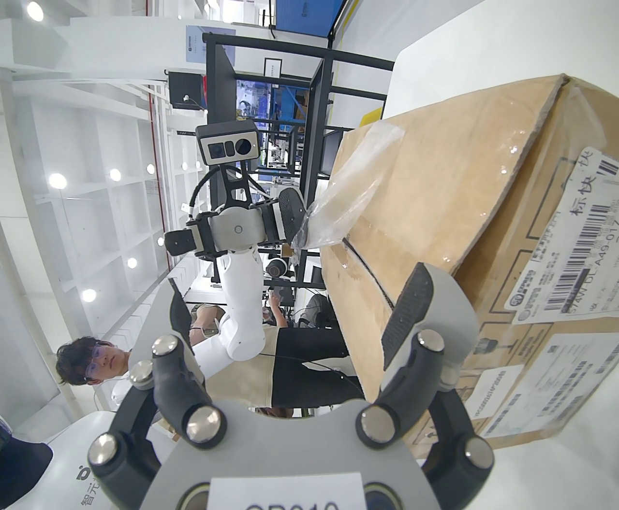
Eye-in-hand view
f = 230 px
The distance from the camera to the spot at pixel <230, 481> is 4.5 cm.
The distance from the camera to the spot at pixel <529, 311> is 11.8 cm.
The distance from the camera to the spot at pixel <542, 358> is 13.5 cm.
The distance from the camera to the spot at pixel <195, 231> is 22.9 cm.
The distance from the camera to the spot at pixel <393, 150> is 17.6 cm.
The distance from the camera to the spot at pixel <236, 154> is 25.8 cm.
